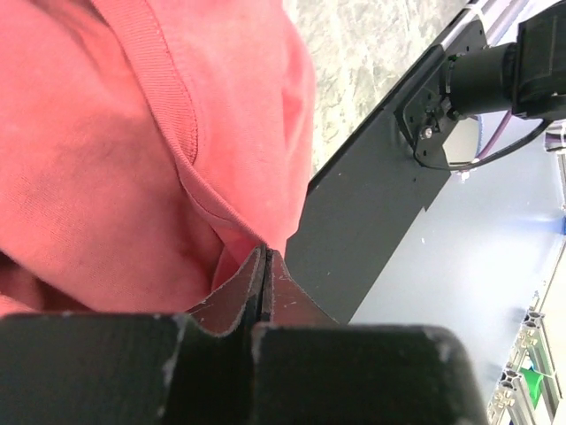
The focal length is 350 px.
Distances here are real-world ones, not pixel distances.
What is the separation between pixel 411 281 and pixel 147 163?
1.011 ft

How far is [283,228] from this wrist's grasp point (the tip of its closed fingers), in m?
0.043

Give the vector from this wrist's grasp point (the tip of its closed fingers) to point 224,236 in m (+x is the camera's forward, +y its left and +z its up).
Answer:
(0.024, 0.023, 0.007)

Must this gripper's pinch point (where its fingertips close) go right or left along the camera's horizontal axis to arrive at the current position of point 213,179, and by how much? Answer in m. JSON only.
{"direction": "left", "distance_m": 0.025}

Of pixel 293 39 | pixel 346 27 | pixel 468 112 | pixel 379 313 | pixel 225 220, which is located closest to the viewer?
pixel 225 220

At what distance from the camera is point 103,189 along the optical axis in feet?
0.448

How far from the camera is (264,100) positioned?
0.179 m

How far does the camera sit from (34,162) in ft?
0.392

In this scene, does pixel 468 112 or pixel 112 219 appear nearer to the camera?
pixel 112 219

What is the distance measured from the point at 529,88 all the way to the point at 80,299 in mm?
356

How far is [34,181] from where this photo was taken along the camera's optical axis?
120mm

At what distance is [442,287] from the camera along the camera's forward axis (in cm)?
40.8

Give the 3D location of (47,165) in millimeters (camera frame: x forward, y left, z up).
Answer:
(122, 84, 18)

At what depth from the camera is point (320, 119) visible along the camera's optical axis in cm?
27.3

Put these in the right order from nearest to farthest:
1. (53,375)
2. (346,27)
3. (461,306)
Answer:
(53,375) → (346,27) → (461,306)

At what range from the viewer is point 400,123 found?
1.083ft

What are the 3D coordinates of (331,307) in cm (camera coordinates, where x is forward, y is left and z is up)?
(29.1, -4.2, -7.8)

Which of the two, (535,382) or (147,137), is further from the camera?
(535,382)

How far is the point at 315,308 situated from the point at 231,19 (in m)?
0.144

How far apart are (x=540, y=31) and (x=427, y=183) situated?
15.7 cm

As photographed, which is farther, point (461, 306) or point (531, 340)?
point (531, 340)

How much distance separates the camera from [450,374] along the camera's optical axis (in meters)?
0.031

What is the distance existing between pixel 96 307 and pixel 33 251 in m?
0.033

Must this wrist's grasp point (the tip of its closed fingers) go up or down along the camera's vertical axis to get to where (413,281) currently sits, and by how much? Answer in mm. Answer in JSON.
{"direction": "down", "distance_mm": 53}

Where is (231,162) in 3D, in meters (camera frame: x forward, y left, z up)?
(0.164, 0.024, 0.025)

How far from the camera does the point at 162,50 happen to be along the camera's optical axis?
0.452 ft

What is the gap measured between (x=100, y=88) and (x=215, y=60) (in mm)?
52
